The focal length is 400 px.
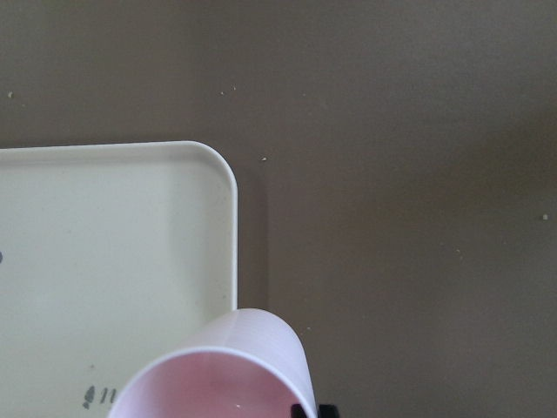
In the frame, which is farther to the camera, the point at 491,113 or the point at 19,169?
the point at 19,169

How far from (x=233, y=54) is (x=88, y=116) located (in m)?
0.116

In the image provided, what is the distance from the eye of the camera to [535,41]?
0.225m

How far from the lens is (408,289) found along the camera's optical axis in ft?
0.780

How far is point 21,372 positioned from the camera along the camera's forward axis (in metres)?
0.297

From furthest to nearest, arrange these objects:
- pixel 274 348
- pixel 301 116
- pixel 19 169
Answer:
pixel 19 169 > pixel 301 116 > pixel 274 348

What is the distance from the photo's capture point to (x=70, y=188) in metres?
0.290

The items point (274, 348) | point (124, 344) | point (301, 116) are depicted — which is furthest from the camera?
point (124, 344)

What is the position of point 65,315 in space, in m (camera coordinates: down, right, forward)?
(0.078, -0.154, 0.289)

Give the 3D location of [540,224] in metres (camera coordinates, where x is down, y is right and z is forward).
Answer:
(0.009, 0.145, 0.223)

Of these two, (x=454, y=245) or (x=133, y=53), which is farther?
(x=133, y=53)

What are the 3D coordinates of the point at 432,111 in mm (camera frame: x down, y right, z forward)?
(-57, 90, 237)

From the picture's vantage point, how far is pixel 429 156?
23.7cm

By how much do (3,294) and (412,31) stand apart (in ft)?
1.117

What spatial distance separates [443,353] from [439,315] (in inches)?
0.87

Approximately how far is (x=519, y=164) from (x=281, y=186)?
13.7 cm

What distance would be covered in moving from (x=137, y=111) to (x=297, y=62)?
0.380ft

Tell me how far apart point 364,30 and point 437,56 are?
0.153 feet

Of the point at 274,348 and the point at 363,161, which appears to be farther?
the point at 363,161

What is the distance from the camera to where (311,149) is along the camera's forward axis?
0.253m

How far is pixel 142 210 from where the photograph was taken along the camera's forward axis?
277 millimetres

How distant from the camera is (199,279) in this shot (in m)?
0.266

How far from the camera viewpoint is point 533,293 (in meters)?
0.223
